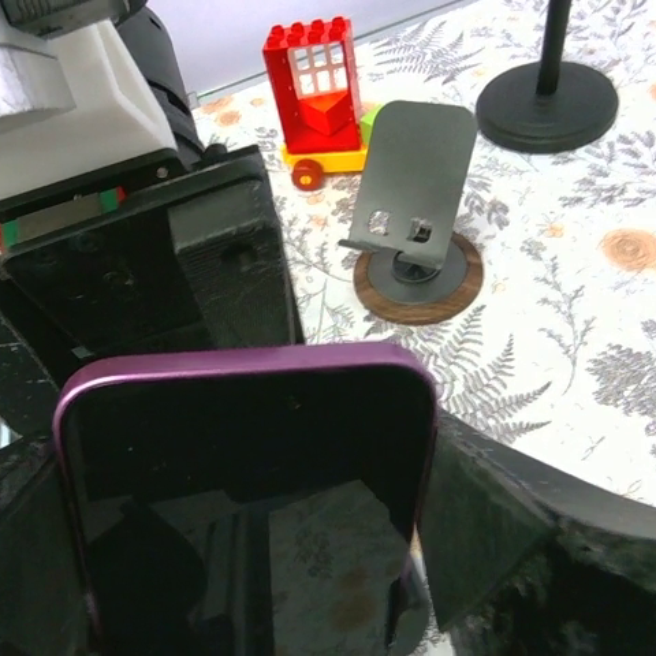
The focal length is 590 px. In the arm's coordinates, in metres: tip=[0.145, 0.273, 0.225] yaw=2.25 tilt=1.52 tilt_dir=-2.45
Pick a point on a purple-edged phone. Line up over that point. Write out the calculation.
Purple-edged phone: at (246, 454)
Spot straight below the gripper: (366, 606)
Gap right in the picture: about 0.004 m
Gap up in the picture: about -0.024 m (measured in the arm's xy plane; from this camera angle, the point appears above the landing spot)
Picture right, in the arm's axes = (cos(yaw), sin(yaw)) = (cos(2.25), sin(2.25)) = (-0.628, 0.778)
Picture up, in the arm's axes = (-sin(yaw), cos(yaw)) = (-0.778, -0.628)
Move = gap right * picture right + gap up * picture up = 0.004 * (-0.628, 0.778) + (-0.024) * (-0.778, -0.628) = (0.016, 0.018) m
New position = tip + move = (0.145, 0.273) + (0.016, 0.018) = (0.161, 0.291) m
Distance to move = sqrt(0.016^2 + 0.018^2) = 0.024 m
Lined up to begin with (within 0.02 m)? 0.024 >= 0.02, so no
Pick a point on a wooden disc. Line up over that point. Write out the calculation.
Wooden disc: at (432, 313)
Spot straight below the gripper: (366, 606)
Gap right in the picture: about 0.066 m
Gap up in the picture: about 0.186 m
Picture right, in the arm's axes = (cos(yaw), sin(yaw)) = (cos(2.25), sin(2.25)) = (-0.628, 0.778)
Picture up, in the arm's axes = (-sin(yaw), cos(yaw)) = (-0.778, -0.628)
Move = gap right * picture right + gap up * picture up = 0.066 * (-0.628, 0.778) + 0.186 * (-0.778, -0.628) = (-0.186, -0.065) m
New position = tip + move = (0.145, 0.273) + (-0.186, -0.065) = (-0.041, 0.208) m
Distance to move = sqrt((-0.186)^2 + (-0.065)^2) = 0.197 m
Lined up to begin with (within 0.02 m)? 0.197 >= 0.02, so no
